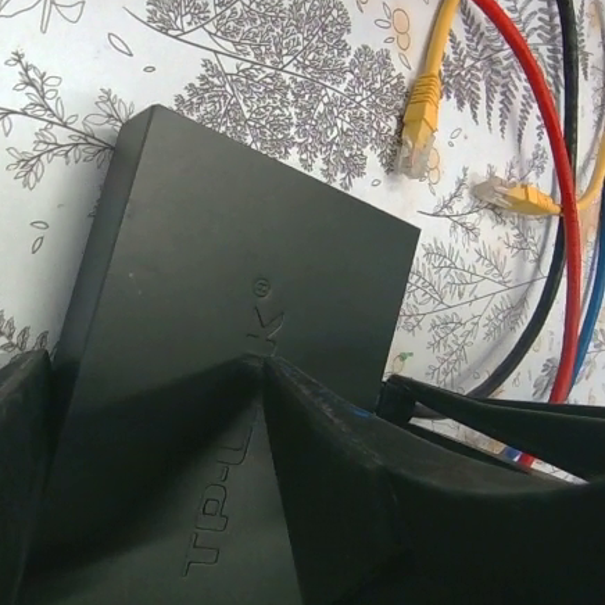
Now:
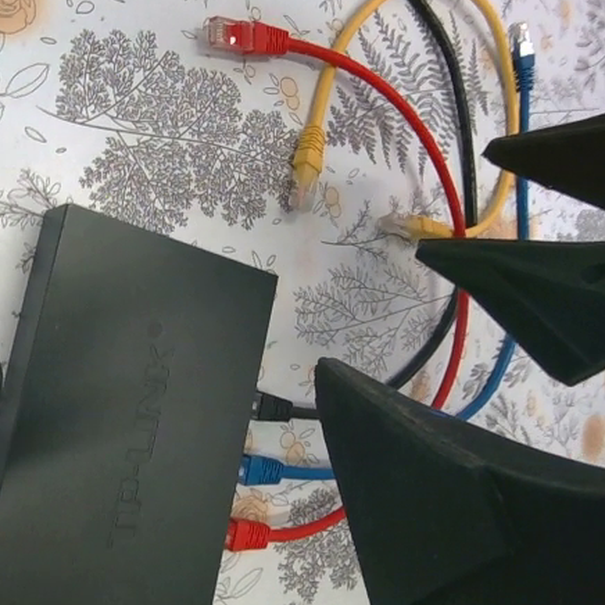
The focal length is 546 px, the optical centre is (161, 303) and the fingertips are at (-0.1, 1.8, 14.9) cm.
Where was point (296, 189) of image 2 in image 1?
[409, 149]
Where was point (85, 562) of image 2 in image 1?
[158, 591]
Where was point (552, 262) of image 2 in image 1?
out of view
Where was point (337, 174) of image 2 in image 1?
[440, 133]
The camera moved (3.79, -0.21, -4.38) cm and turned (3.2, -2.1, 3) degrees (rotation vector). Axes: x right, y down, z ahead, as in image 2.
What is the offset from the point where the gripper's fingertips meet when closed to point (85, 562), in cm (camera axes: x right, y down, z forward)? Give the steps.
Same point in image 1: (158, 591)
Lens distortion: small
With the camera's turn undone = (158, 591) rotated by (-3.2, 2.1, -3) degrees = (195, 631)
Shift in x = 195 - 85 = 110 px
Pixels from centre = 195 - 161 = 34 px
Depth = (focal length * move right - pixels from centre * move ahead) / shift = (546 * 3.79 - 34 * (-4.38)) / 110 = (2069.34 - (-148.92)) / 110 = 2218.26 / 110 = 20.2 cm
Right of the camera = (x - centre x) * depth / focal length = (85 - 161) * 20.2 / 546 = -2.8 cm
Down from the camera = (y - centre y) * depth / focal length = (562 - 303) * 20.2 / 546 = 9.6 cm
Offset = (right, down, depth) - fingertips = (-2.8, 9.6, 20.2) - (-0.1, 1.8, 14.9) = (-2.7, 7.8, 5.3) cm
Between the fingers? no
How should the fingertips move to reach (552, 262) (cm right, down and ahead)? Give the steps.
Same point in image 1: out of view, so can't triangulate
Depth: about 19.0 cm
Right of the camera: about 13.8 cm
Down from the camera: about -1.4 cm
Offset = (right, down, depth) - fingertips = (13.8, -1.4, 19.0) - (-0.1, 1.8, 14.9) = (13.9, -3.2, 4.1) cm
Between the fingers? no
